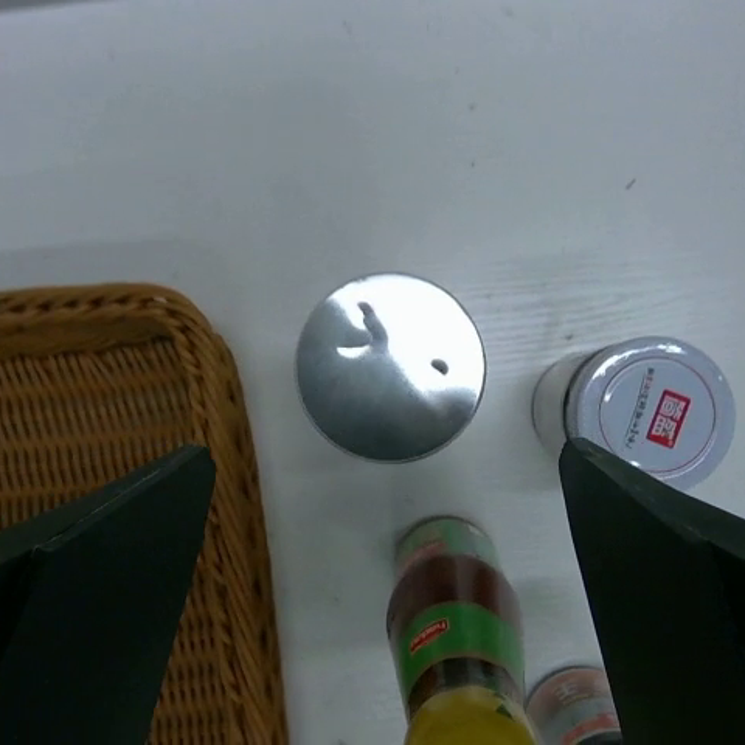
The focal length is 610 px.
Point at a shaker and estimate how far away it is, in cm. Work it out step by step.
Location: (390, 368)
Edge pixels: (297, 367), (485, 367)
Apparent span = 485 - 297 = 188 px
Actual span: about 5.8 cm
Depth = focal length * actual span / apparent span = 610 * 5.8 / 188 = 18.8 cm
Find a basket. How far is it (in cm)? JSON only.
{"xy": [78, 390], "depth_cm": 32.6}
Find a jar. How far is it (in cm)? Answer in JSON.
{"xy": [654, 410], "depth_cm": 23.3}
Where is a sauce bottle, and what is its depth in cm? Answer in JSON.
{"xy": [452, 623], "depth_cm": 18.8}
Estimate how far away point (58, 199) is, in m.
0.339
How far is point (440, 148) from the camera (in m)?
0.335
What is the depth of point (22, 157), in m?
0.340
